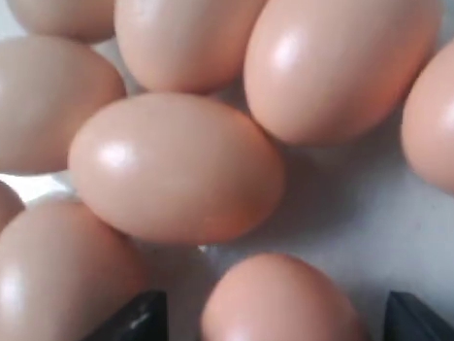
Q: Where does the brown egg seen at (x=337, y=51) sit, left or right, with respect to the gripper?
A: right
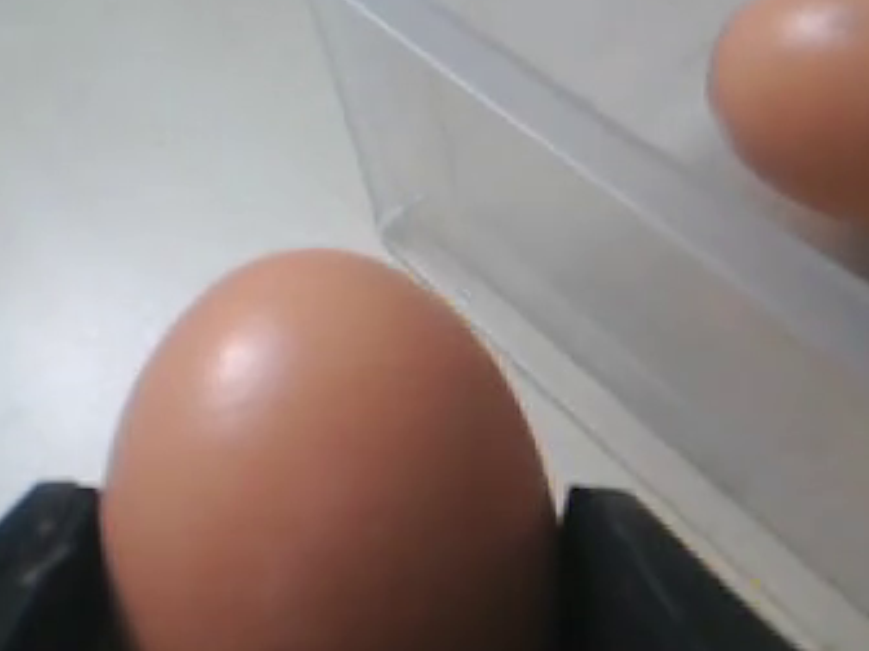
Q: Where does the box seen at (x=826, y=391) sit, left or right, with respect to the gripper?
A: right
